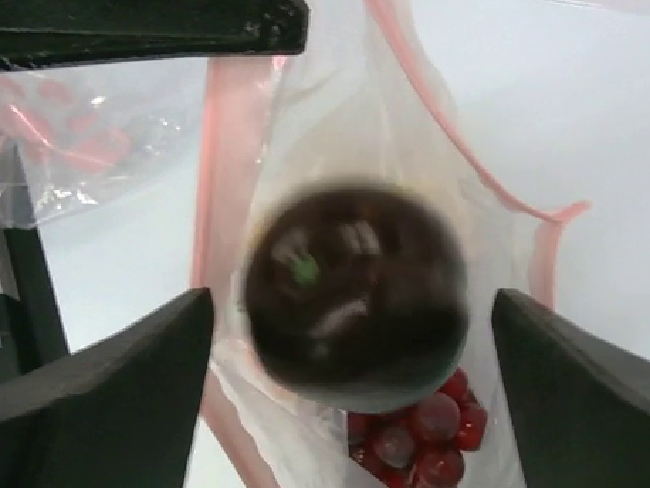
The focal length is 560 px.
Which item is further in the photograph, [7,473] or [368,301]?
[368,301]

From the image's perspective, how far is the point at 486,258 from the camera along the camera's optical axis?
38.7 centimetres

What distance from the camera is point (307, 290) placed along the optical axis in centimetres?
15.7

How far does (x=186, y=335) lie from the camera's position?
4.73 inches

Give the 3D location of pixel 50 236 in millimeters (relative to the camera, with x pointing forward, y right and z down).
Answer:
(442, -212, -8)

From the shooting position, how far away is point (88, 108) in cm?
45.5

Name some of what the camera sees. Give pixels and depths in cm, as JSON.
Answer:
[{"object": "near-black plum", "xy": [355, 292], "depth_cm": 15.6}, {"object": "grapes", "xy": [437, 434], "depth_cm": 25.2}]

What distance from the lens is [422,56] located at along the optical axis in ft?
1.531

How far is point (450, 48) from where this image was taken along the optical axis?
46.6 cm

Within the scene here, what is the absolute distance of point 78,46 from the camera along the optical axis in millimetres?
130

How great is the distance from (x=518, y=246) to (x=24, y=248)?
370 mm

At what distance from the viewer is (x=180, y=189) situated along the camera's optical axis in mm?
443

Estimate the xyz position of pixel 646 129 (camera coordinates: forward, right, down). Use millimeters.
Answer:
(410, 239, -86)

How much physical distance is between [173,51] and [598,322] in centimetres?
32.0

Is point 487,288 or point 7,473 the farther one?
point 487,288

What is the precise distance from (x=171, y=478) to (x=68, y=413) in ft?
0.135

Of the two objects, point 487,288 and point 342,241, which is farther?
point 487,288

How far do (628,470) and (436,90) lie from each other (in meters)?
0.410
